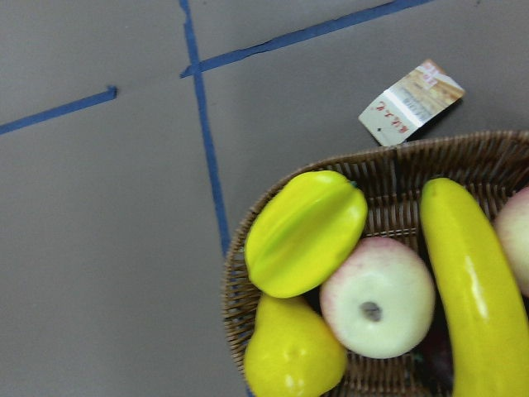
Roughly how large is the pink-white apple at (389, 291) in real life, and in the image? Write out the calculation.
Real span ≈ 7.9 cm
Endpoints: (344, 345), (419, 257)
Apparent span = sqrt((419 - 344)^2 + (345 - 257)^2) = 116 px
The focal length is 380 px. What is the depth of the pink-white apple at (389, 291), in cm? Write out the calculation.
Depth = focal length * real span / apparent span = 380 * 7.9 / 116 = 25.9 cm
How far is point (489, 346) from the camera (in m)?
0.210
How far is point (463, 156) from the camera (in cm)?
27.4
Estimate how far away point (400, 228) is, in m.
0.307
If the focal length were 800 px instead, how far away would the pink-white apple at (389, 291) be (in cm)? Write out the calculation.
Depth = focal length * real span / apparent span = 800 * 7.9 / 116 = 54.5 cm
